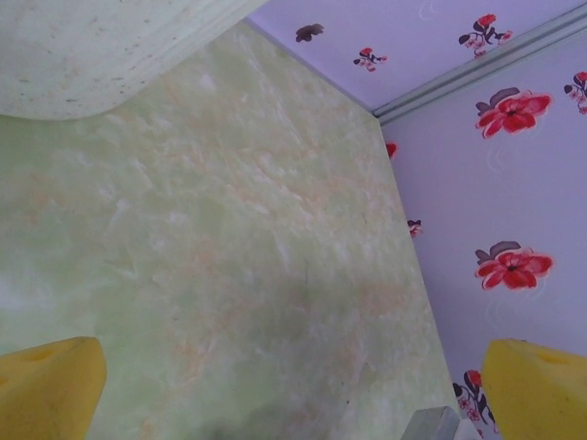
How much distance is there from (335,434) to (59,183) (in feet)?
1.01

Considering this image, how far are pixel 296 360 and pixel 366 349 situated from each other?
13.4 centimetres

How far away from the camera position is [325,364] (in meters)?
0.37

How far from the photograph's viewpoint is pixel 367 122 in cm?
69.4

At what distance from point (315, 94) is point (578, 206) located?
462 mm

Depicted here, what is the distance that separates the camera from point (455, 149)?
0.73 metres

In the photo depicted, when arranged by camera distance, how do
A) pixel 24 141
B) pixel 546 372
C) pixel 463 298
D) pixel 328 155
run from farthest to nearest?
pixel 463 298 > pixel 328 155 > pixel 24 141 > pixel 546 372

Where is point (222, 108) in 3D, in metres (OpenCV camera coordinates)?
(-0.068, -0.107, 0.362)

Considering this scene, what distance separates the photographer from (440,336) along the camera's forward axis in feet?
2.35

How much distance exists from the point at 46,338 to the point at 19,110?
12.0cm

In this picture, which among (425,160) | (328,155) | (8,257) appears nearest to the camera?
(8,257)

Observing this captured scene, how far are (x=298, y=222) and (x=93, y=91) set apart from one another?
0.813 feet

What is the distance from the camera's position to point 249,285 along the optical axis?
31.8 centimetres

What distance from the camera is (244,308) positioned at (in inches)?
12.06

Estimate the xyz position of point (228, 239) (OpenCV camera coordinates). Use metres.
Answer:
(-0.054, 0.016, 0.314)

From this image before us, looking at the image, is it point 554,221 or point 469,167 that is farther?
point 469,167

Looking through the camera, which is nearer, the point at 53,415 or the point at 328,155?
the point at 53,415

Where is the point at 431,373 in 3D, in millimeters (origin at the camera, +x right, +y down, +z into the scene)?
(207, 231, 576)

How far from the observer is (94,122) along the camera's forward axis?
24.6 centimetres

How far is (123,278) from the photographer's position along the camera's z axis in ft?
0.76

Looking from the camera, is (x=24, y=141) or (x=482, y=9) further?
(x=482, y=9)

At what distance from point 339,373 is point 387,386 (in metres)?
0.11

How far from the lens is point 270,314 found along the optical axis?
32.7cm
